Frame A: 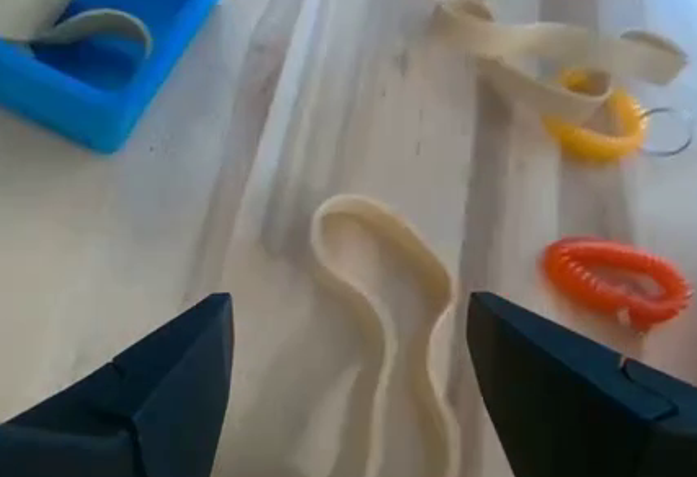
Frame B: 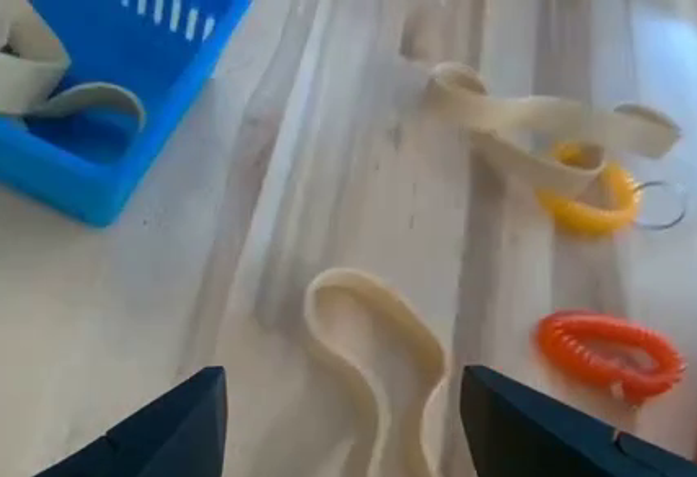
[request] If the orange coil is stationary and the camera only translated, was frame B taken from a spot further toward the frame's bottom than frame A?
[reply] no
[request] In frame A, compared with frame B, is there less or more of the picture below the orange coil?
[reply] more
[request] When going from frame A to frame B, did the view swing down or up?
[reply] up
